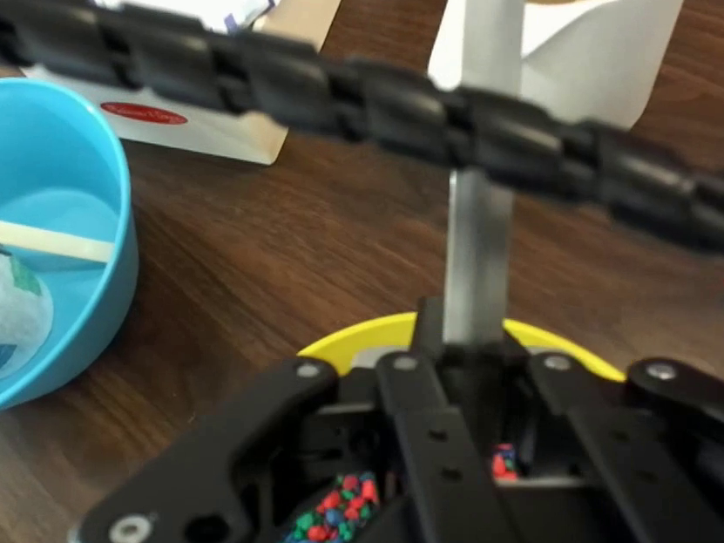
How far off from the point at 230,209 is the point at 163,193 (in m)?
0.04

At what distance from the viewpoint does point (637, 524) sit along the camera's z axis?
82mm

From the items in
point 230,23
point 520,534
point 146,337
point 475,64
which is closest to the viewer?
point 520,534

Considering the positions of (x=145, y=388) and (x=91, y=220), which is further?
(x=91, y=220)

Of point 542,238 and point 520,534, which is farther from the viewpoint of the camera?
point 542,238

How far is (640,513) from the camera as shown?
0.271 feet

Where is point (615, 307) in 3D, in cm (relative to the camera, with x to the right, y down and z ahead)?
(10.9, 1.5, 28.3)

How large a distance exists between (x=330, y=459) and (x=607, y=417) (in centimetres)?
5.0

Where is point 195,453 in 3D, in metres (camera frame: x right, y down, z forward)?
(-0.026, 0.029, 0.099)

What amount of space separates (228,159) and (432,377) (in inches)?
10.32

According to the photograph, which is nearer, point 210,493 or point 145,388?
point 210,493

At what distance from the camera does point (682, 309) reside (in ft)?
0.91

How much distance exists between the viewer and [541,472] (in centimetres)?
12.6

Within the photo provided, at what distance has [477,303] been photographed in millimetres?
141

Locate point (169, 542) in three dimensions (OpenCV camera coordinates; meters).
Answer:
(-0.025, 0.036, 0.083)

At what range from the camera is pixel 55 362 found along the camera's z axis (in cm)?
25.5

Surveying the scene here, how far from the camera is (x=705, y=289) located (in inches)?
10.99

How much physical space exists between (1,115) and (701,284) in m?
0.34

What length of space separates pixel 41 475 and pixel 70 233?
12.9 cm

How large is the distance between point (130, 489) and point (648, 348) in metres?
0.24

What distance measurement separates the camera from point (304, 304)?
31.3cm

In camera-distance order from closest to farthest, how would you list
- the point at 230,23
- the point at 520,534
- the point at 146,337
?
the point at 520,534, the point at 230,23, the point at 146,337

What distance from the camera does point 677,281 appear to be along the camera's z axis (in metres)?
0.28
